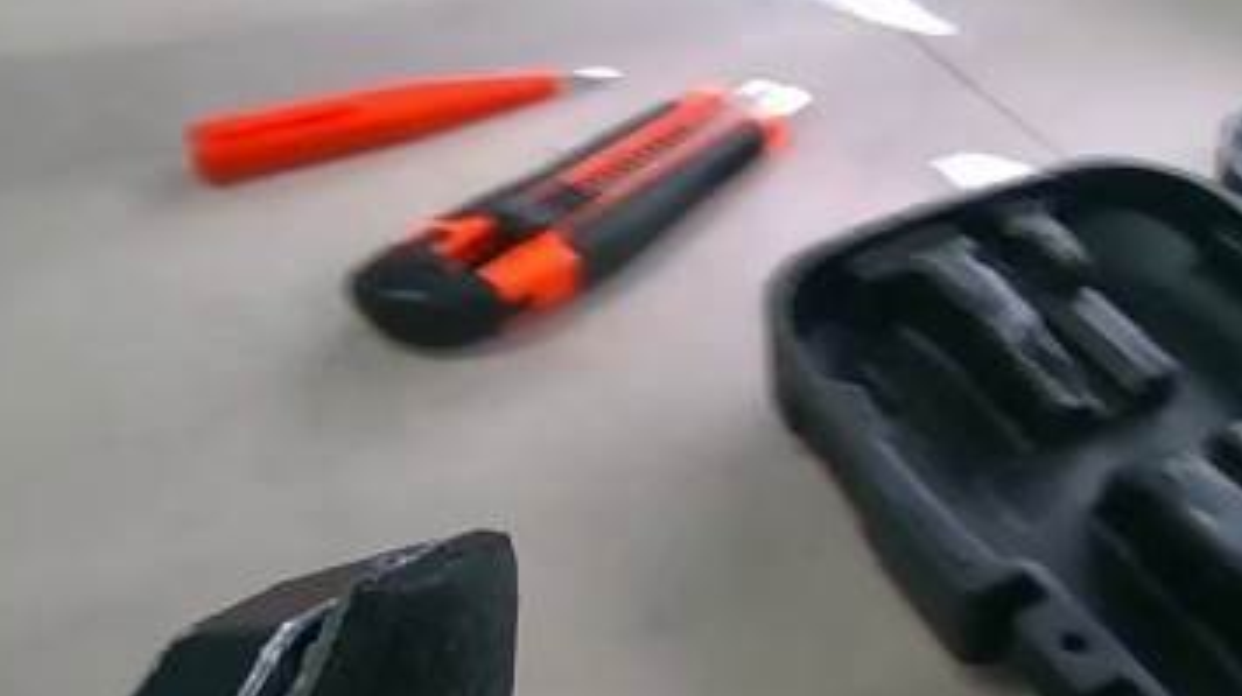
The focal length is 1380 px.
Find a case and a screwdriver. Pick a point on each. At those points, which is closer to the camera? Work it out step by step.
Case: at (1159, 442), depth ≈ 31.2 cm
Screwdriver: at (330, 127), depth ≈ 37.0 cm
Depths: 31.2 < 37.0
Answer: case
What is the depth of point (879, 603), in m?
0.287
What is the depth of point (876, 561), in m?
0.295
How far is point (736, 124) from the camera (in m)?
0.383
